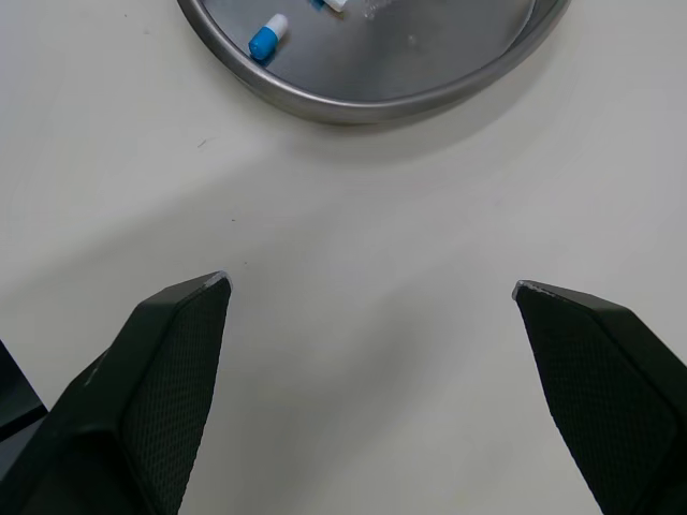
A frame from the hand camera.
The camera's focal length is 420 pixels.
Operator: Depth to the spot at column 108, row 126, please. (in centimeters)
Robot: It's roughly 14.5 centimeters from the lens.
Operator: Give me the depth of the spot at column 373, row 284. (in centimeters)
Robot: About 15.4 centimeters from the camera.
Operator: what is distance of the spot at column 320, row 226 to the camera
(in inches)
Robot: 6.1 inches or so.
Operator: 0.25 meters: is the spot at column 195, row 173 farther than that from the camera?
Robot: No.
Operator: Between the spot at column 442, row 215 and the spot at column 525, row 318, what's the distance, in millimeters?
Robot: Around 73 millimeters, point to point.
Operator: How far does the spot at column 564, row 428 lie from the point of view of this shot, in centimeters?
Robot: Depth: 8.1 centimeters.
